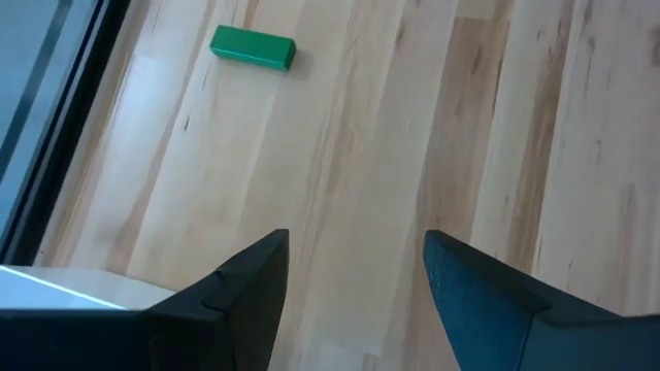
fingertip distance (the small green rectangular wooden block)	24 centimeters
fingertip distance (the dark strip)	40 centimeters
